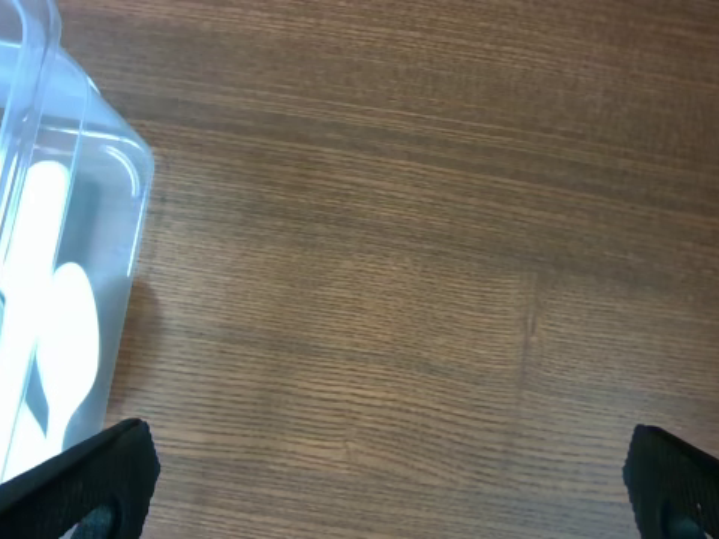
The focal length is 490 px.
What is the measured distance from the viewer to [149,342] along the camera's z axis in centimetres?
22.6

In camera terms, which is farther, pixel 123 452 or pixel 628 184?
pixel 628 184

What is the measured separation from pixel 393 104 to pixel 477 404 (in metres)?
0.15

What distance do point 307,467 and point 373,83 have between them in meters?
0.19

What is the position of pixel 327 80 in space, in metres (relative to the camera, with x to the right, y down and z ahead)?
(-0.016, -0.095, 0.243)

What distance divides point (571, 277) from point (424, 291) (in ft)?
0.23

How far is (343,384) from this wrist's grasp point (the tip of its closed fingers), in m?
0.13

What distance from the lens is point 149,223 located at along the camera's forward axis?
23.4cm

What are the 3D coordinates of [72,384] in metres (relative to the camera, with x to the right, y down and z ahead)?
(-0.118, 0.047, 0.206)

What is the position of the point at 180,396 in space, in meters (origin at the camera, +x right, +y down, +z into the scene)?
(-0.080, 0.057, 0.223)

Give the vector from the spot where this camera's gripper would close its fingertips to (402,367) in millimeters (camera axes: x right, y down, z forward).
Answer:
(14, 11, 128)

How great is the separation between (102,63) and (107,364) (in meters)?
0.15

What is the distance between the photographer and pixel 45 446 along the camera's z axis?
8.29 inches

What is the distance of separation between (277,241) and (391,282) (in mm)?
57

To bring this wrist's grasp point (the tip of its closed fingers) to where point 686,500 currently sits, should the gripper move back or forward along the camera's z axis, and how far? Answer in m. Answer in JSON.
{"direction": "back", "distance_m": 0.022}

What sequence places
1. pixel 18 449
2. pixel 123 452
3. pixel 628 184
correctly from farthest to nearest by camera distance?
pixel 628 184
pixel 18 449
pixel 123 452

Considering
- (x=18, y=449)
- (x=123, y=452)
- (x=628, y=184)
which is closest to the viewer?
(x=123, y=452)

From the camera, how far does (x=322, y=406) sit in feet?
0.73

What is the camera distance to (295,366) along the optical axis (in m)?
0.22

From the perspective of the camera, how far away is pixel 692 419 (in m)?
0.22

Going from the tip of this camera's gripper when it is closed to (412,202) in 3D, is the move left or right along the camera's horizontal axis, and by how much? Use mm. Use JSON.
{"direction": "right", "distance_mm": 20}

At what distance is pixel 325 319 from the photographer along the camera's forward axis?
227mm

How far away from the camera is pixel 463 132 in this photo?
9.38 inches

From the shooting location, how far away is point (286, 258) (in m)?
0.23

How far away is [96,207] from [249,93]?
0.09 meters

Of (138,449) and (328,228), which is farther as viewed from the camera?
(328,228)
